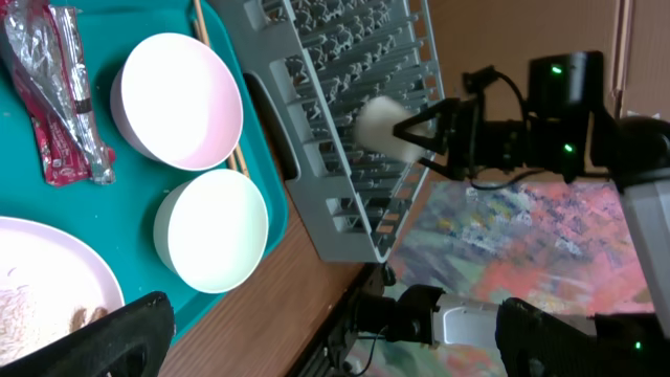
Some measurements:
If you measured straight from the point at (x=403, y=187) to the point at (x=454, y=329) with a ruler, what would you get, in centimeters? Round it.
26

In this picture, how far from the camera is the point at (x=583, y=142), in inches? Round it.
14

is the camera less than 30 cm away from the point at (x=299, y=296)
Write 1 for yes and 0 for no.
0

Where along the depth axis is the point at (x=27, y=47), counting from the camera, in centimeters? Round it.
21

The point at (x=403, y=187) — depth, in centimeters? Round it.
64

